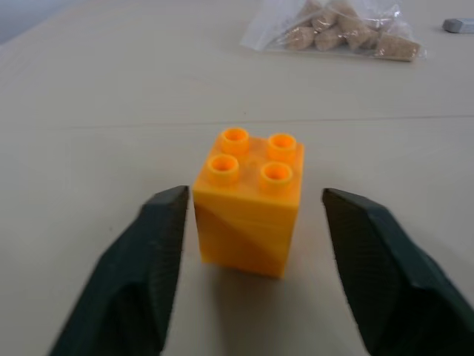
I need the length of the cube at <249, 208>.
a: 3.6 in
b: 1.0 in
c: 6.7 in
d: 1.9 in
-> d: 1.9 in
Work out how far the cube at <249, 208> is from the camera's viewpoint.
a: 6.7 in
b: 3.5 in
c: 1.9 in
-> b: 3.5 in
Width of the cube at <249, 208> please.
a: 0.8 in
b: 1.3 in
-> b: 1.3 in
